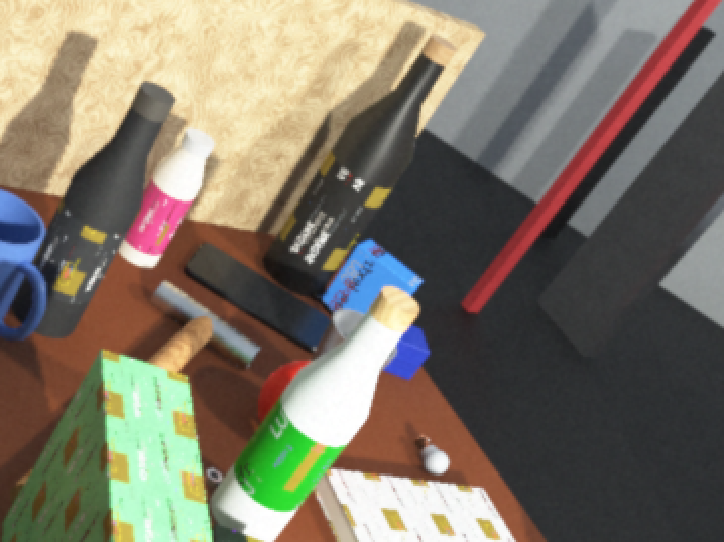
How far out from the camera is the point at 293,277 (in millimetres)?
1210

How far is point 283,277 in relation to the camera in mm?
1213

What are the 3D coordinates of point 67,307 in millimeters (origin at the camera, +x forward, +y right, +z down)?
(910, -243, 30)

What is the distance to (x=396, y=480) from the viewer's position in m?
1.000

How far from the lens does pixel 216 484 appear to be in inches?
35.06

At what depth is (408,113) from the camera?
1.142 metres

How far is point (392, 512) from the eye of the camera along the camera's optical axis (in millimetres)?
959

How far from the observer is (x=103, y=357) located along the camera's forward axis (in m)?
0.662

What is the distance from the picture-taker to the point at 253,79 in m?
1.138

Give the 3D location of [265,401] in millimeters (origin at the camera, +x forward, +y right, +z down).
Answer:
(958, -83, 112)

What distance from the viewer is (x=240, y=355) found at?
1032 mm
